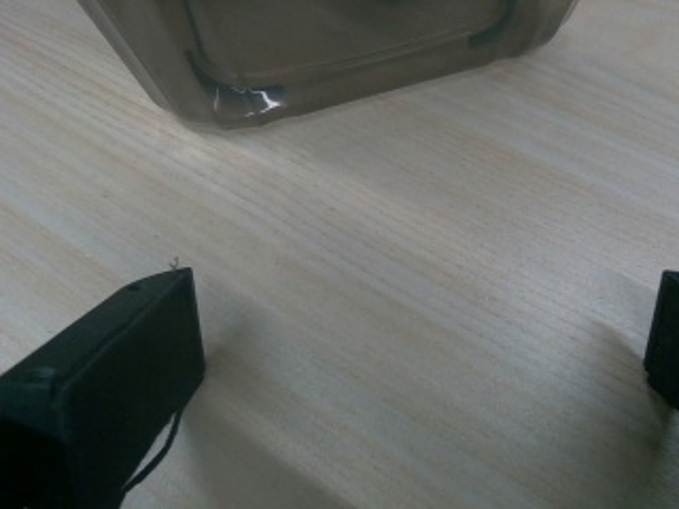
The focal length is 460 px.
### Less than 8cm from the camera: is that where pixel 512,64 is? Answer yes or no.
No.

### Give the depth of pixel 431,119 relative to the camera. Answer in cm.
12.6cm.

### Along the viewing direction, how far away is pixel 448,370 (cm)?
9.5cm.

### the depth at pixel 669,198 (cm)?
10.8cm.

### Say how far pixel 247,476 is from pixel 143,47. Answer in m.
0.091m.

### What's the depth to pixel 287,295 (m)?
0.106m.

